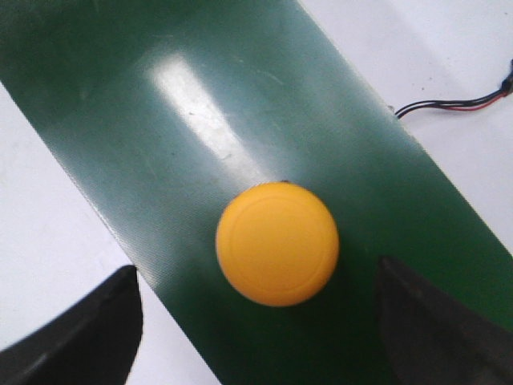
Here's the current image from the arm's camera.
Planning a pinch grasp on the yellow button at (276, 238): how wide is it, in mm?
Around 41 millimeters, I'd say.

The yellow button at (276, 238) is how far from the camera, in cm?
About 13.0 centimeters from the camera.

